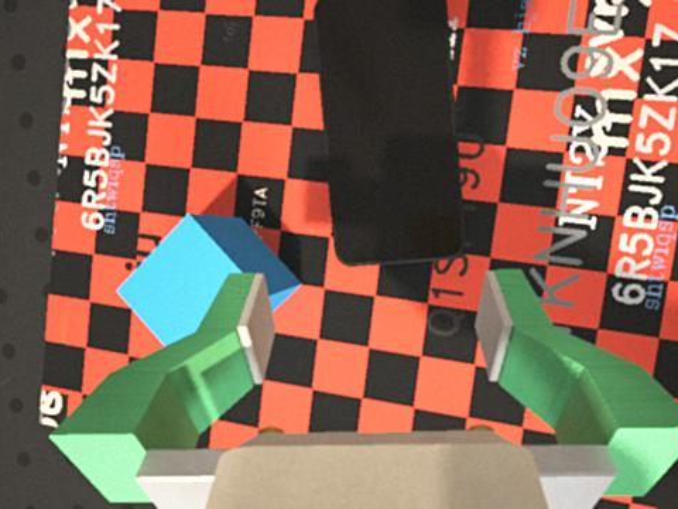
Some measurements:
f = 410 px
est. distance the phone at 390,130 to the block at 198,273 - 4.6 inches
range point 500,211 to point 394,393 - 4.4 inches
point 240,132 → point 346,174 length - 2.7 inches
point 240,132 or the block at 198,273 in front - the block at 198,273
depth reading for the phone at 390,130 - 8.3 inches
